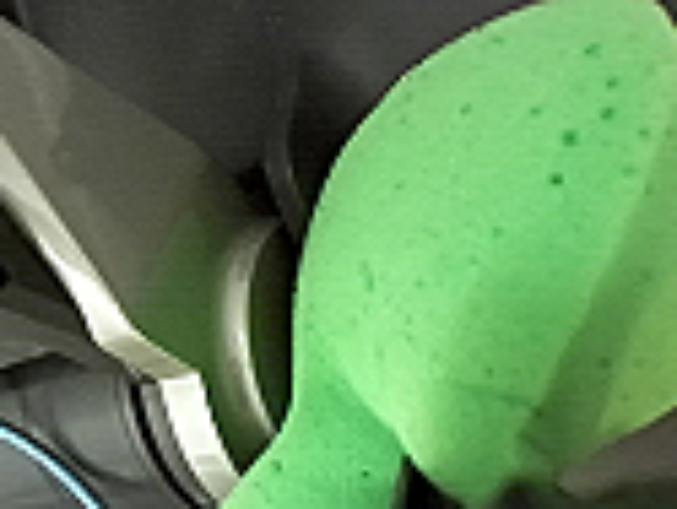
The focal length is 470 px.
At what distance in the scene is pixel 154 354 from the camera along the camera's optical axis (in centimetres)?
13.4

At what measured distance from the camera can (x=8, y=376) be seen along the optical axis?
0.585ft

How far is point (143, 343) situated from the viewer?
0.131 m

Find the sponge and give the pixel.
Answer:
(528, 273)

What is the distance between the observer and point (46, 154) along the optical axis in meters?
0.124

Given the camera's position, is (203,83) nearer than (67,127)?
No

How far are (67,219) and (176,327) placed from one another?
0.130 ft

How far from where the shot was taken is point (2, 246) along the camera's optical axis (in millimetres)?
119

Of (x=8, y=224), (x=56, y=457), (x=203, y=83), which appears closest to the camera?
(x=8, y=224)

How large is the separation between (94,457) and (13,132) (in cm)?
10.9

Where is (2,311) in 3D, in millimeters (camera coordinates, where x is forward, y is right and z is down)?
(119, -80, 14)

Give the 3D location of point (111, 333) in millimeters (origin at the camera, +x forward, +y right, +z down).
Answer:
(130, -60, 21)

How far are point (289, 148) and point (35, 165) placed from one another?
0.082 metres

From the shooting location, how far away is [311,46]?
0.206 meters

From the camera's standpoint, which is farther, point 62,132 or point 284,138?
point 284,138

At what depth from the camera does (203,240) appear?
155 mm

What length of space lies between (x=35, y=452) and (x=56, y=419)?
0.039 feet

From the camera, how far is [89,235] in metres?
0.127
